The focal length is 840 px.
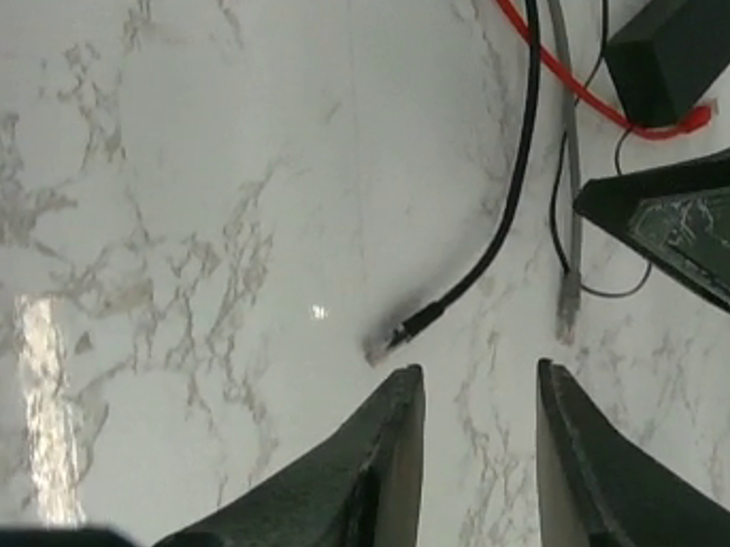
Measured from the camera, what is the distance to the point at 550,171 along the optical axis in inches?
18.66

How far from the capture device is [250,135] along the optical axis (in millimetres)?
360

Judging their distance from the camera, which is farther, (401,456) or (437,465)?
(437,465)

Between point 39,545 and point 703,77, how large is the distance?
53.3 centimetres

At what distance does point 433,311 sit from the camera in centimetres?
40.7

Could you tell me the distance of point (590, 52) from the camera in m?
0.49

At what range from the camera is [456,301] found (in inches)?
17.15

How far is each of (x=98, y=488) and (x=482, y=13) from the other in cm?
28.9

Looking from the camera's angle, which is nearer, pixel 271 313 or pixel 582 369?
pixel 271 313

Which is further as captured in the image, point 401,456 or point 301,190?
point 301,190

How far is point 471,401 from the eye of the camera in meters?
0.45

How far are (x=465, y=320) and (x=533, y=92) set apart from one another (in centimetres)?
12.8

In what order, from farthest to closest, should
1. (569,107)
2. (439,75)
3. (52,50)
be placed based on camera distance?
(569,107)
(439,75)
(52,50)

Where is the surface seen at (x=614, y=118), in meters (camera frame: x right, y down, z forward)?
(0.150, -0.094, 0.488)

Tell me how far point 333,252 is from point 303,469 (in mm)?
291

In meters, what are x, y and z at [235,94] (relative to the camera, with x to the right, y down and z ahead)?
(-0.052, -0.074, 0.354)

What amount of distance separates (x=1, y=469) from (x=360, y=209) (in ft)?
0.59

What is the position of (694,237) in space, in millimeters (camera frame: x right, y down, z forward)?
(109, -12, 263)

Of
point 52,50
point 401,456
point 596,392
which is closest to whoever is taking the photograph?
point 401,456

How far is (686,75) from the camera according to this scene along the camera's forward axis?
0.49m

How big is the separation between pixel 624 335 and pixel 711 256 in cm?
27.1

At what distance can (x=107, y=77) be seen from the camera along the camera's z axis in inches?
12.77

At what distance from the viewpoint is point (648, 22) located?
19.23 inches
